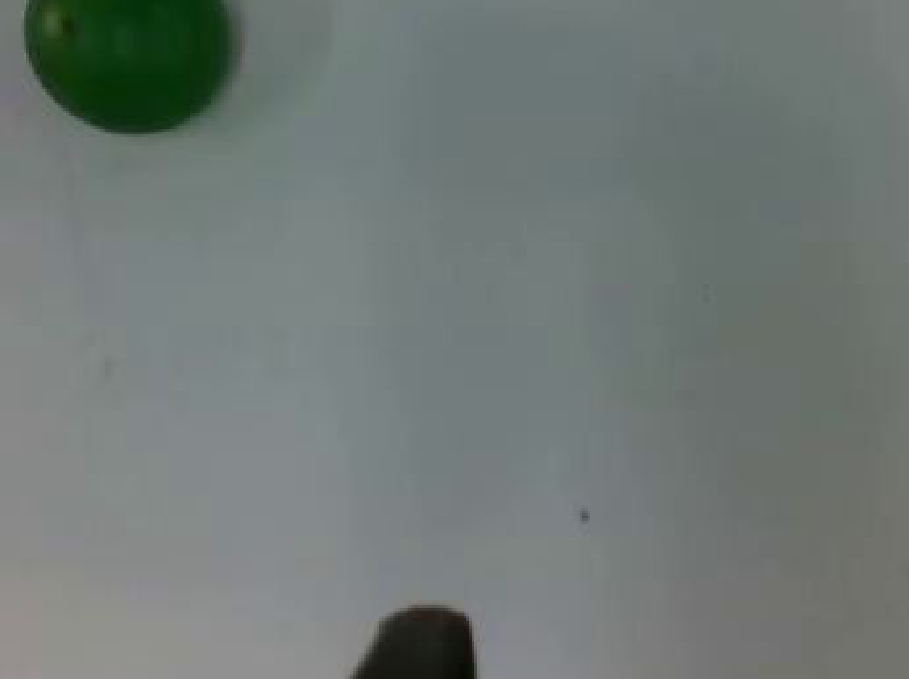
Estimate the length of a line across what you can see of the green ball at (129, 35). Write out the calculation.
Physical size ≈ 4.4 cm
Edge pixels: (25, 35), (230, 35)
Size in pixels = 230 − 25 = 205 px
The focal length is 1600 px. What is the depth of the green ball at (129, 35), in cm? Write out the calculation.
Depth = focal length × physical size ÷ size in pixels = 1600 × 4.4 ÷ 205 = 34.3 cm
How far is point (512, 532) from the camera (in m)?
0.36
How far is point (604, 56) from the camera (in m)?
0.38
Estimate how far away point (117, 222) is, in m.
0.38
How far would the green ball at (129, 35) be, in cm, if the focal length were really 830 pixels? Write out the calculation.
Depth = focal length × physical size ÷ size in pixels = 830 × 4.4 ÷ 205 = 17.8 cm
